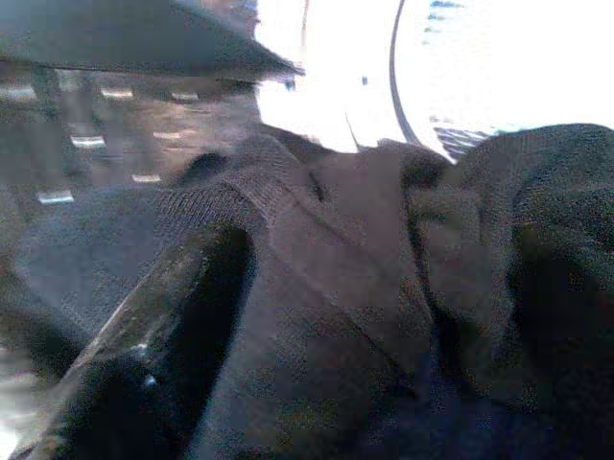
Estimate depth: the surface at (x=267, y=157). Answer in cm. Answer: roughly 11.2 cm
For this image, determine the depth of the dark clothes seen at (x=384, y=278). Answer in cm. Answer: roughly 8.1 cm
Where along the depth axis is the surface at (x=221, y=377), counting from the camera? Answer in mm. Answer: roughly 78 mm
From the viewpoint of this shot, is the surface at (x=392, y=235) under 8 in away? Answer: yes
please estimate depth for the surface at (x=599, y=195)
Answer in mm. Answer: roughly 87 mm
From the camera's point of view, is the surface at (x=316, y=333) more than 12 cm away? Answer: no
